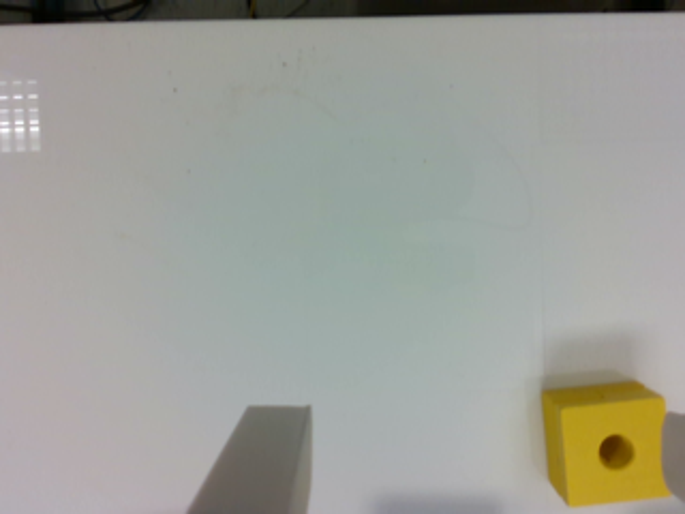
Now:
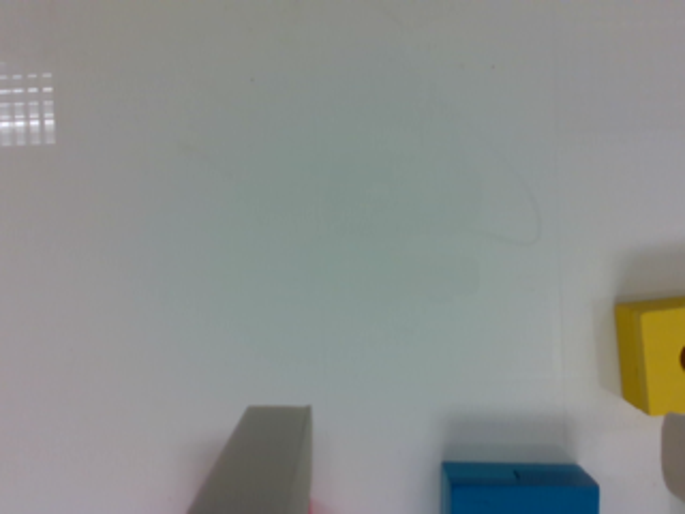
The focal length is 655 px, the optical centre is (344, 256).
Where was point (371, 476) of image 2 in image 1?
out of view
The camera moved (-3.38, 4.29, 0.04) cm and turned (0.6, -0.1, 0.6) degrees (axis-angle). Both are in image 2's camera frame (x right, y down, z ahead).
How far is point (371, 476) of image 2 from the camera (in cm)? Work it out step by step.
Same point in image 1: out of view, so can't triangulate
Depth ~ 35.2 cm
